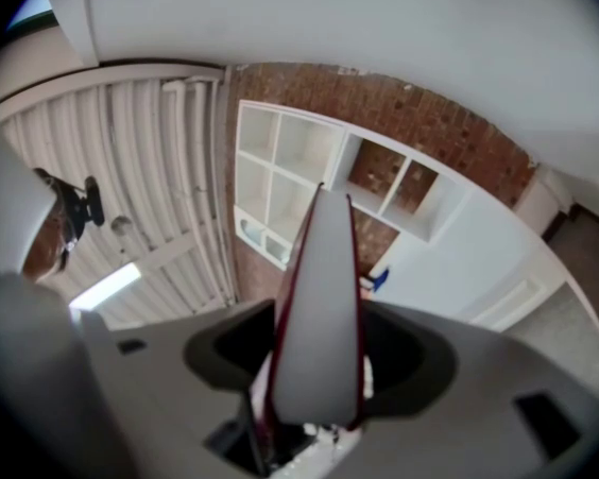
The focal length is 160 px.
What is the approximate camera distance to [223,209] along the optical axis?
1.89 meters

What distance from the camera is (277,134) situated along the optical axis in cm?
66.5

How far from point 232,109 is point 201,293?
3.21 meters

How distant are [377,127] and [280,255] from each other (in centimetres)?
103.2

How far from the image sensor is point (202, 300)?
307.3 centimetres

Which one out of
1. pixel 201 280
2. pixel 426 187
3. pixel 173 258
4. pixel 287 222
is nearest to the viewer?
pixel 426 187

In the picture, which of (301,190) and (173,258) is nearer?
(301,190)

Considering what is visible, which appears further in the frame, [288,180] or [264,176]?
[264,176]

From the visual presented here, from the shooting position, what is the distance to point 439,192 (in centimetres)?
57.3

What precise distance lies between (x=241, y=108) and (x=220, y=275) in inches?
98.28

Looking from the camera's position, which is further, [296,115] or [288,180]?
[288,180]

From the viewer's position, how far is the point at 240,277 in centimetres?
288.5

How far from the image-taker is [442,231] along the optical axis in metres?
0.47

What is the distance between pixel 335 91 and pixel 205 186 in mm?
1439

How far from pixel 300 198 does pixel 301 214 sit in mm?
125

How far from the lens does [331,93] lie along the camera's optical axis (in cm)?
67.7

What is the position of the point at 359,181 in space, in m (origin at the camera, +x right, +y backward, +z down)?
(0.357, -0.866, -0.347)

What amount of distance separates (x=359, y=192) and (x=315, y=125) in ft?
1.52

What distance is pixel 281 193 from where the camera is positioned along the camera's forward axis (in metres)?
0.99

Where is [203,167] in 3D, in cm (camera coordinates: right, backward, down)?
(-92.9, -131.5, -66.4)

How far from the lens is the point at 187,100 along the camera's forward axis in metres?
0.88

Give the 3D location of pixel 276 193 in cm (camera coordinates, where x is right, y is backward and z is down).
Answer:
(-14.3, -95.1, -27.9)

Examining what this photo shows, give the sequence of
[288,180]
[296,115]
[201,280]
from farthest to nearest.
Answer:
[201,280]
[288,180]
[296,115]
